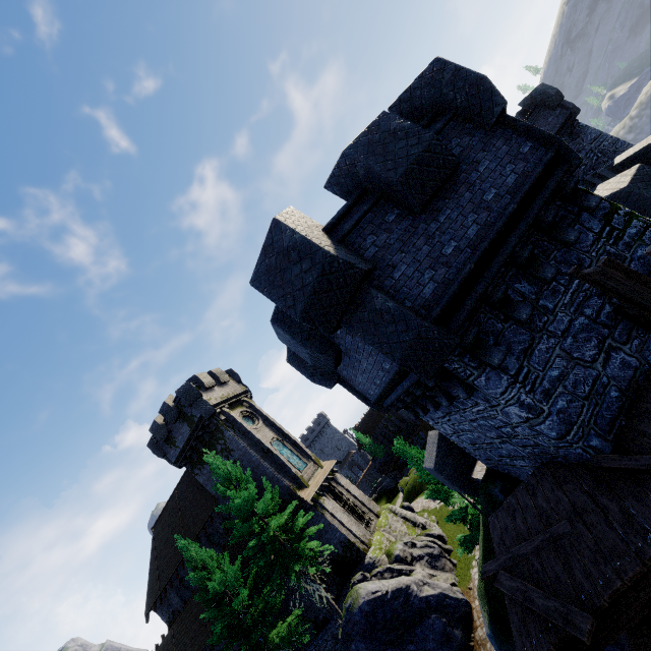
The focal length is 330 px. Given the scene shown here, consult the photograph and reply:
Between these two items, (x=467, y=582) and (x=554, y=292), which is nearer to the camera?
(x=554, y=292)

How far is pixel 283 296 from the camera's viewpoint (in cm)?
575

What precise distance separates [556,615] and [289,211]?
7009mm

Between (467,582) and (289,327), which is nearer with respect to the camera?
(289,327)

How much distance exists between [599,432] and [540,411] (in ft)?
2.84

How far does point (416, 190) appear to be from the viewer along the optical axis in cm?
577

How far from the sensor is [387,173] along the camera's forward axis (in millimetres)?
5738

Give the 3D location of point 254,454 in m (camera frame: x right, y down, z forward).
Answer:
(-5.88, 10.70, 27.06)

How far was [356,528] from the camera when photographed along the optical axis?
2548 cm

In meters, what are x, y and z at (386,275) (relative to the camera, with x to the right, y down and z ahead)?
(1.04, -0.87, 5.59)

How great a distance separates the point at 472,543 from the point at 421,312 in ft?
51.8

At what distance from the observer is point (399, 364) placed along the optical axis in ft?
18.0

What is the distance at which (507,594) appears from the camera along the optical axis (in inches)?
194

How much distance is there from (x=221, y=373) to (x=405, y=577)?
2241cm

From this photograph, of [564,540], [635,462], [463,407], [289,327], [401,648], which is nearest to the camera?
[635,462]

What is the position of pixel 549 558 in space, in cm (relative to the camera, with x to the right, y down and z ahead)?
(319, 333, 464)

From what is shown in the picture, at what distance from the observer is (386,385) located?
7234mm

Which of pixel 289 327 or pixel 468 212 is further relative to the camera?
pixel 289 327

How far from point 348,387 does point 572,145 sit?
2338cm

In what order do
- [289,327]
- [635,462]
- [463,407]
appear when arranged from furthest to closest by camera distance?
1. [289,327]
2. [463,407]
3. [635,462]

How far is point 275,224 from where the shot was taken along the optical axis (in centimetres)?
544

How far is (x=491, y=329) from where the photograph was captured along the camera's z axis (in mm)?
5680

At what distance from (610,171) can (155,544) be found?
1863 inches
